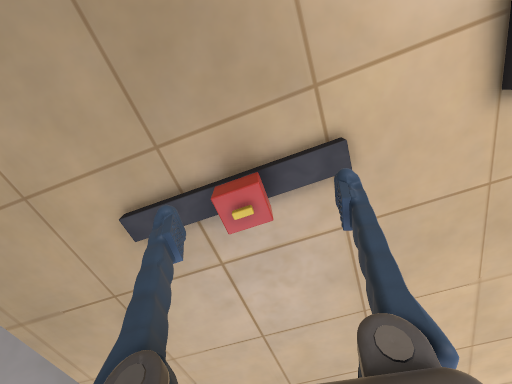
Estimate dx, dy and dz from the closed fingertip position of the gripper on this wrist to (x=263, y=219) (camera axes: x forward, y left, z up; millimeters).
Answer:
(85, -9, -24)

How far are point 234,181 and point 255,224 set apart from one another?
0.06m

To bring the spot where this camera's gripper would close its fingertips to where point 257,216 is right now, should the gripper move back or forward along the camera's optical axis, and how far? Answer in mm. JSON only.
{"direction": "forward", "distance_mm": 83}

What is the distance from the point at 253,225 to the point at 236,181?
0.06 meters

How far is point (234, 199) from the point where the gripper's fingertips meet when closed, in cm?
7.7

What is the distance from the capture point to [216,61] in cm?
25.2

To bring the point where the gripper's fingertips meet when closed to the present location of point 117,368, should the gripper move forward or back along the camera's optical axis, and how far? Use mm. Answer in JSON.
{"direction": "back", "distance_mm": 109}

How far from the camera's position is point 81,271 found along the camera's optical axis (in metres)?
0.38

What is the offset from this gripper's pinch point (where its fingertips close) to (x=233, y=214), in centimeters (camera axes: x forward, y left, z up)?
(7.1, 2.6, -1.6)

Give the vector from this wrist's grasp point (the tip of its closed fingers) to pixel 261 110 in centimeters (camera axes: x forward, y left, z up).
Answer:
(9.9, -0.7, 11.4)

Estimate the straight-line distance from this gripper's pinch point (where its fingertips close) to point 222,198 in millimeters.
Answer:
82

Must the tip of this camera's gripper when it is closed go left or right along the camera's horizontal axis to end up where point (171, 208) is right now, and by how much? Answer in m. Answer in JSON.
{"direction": "left", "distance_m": 0.065}

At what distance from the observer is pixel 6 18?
23.1 centimetres

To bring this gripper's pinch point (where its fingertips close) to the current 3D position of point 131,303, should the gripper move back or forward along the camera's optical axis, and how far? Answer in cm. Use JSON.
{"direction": "back", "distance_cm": 8.2}

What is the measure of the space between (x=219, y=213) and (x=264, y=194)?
0.06 metres

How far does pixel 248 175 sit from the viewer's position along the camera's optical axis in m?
0.27

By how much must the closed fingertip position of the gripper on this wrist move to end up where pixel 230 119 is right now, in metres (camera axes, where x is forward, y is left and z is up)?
(0.103, 0.033, 0.103)

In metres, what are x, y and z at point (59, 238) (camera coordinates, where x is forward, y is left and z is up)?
(0.350, 0.318, -0.075)

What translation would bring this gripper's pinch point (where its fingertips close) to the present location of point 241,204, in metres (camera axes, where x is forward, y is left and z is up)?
(0.076, 0.017, -0.005)

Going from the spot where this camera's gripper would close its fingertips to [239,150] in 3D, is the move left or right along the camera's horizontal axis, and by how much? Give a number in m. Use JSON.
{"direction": "left", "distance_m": 0.023}
